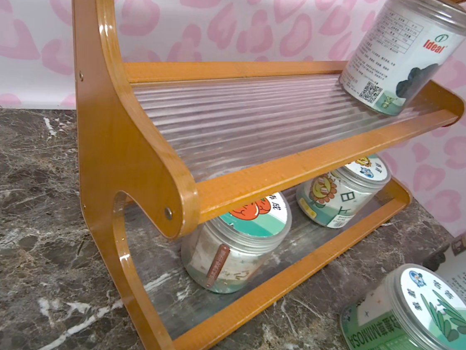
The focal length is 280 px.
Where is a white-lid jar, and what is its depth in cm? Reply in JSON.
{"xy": [232, 243], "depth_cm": 22.6}
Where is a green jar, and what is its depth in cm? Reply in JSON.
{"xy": [411, 330], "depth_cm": 24.4}
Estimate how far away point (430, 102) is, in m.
0.407
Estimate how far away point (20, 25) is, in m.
0.359
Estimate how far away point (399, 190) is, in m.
0.474
